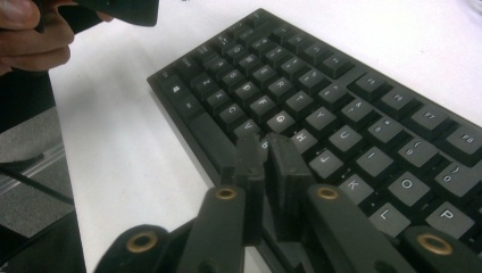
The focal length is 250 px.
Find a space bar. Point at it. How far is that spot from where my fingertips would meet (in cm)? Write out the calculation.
Where the fingertips would meet: at (260, 150), depth ≈ 11.2 cm
Space bar: at (216, 145), depth ≈ 15.7 cm
Forward = object depth - fingertip depth = 15.7 - 11.2 = 4.5 cm
Right of the fingertips ≈ -2.4 cm
Down from the fingertips ≈ -0.1 cm
Distance = √(forward² + right² + down²) = √(4.5² + (-2.4)² + (-0.1)²) = 5.1 cm
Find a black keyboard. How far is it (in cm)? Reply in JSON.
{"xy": [265, 81], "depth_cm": 17.5}
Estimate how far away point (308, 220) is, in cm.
6.7
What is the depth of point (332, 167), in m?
0.13
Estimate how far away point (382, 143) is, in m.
0.13
